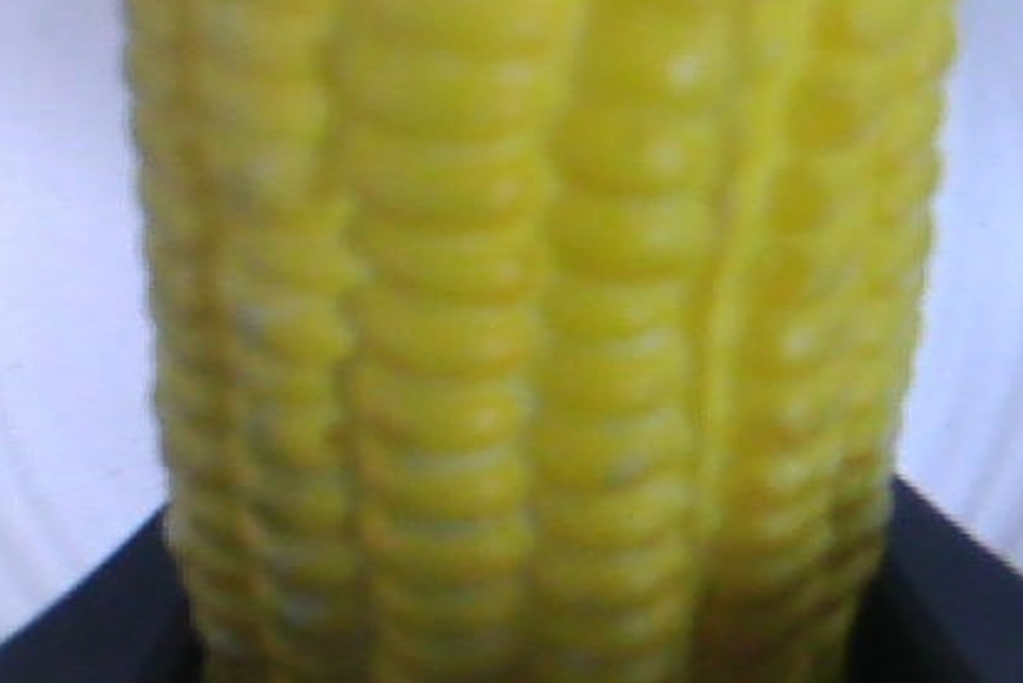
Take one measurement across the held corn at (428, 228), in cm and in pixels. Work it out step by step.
Physical span: about 4.8 cm
Edges: (147, 228), (932, 228)
Apparent span = 932 - 147 = 785 px
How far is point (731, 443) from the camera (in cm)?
7.2
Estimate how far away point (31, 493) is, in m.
0.174
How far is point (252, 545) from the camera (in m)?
0.076
